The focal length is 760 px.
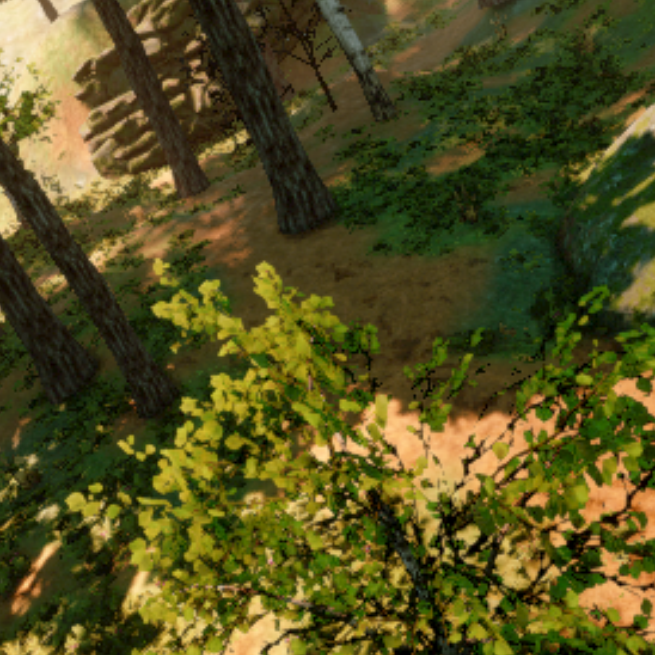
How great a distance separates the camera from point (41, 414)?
16.9 metres

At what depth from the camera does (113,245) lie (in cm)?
2388

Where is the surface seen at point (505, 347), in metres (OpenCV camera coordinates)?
(2.90, 0.27, 13.17)

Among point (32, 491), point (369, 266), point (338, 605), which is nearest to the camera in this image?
point (338, 605)

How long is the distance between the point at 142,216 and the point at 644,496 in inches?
797

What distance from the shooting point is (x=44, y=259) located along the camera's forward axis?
26.3 m

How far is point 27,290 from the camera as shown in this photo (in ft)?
53.1

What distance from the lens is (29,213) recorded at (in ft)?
43.2

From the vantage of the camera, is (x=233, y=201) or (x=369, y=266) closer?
(x=369, y=266)

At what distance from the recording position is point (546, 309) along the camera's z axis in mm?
13412

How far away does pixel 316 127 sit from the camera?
90.8 ft

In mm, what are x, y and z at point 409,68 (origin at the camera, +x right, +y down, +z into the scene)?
(3403, -11173, 32181)

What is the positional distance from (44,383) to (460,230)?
32.2 feet

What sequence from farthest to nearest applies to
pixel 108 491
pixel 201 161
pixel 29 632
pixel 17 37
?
pixel 17 37, pixel 201 161, pixel 108 491, pixel 29 632

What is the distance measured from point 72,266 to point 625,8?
61.9ft

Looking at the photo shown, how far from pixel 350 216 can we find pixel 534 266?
602 cm

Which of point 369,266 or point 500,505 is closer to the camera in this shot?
point 500,505

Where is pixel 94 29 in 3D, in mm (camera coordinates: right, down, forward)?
(-11691, -14908, 36001)

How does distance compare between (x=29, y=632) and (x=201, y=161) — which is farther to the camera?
(x=201, y=161)

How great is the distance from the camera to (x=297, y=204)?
746 inches

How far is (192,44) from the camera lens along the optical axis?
34.2m

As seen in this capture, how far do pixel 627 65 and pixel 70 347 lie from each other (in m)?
16.6

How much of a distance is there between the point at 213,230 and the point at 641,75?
12007mm
